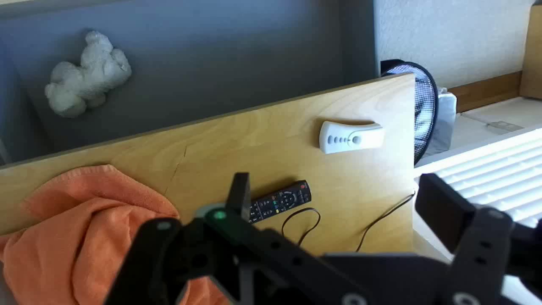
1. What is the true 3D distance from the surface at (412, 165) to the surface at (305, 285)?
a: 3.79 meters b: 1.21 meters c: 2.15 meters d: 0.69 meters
d
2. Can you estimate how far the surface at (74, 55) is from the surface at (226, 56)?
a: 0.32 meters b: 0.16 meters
a
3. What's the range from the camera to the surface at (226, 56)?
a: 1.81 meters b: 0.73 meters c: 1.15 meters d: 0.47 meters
b
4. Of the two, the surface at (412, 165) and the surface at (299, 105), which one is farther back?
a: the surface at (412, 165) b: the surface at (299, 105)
a
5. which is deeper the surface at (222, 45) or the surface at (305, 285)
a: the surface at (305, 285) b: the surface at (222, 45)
b
